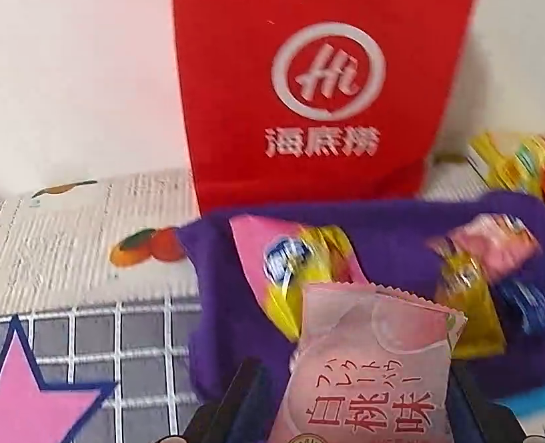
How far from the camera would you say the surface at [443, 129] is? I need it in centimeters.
around 48.6 cm

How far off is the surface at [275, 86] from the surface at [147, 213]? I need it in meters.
around 0.195 m

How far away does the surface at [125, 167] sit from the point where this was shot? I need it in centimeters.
around 45.8 cm

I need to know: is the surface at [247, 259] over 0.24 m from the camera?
yep

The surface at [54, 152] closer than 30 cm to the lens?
nope

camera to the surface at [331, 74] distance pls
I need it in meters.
around 0.297 m

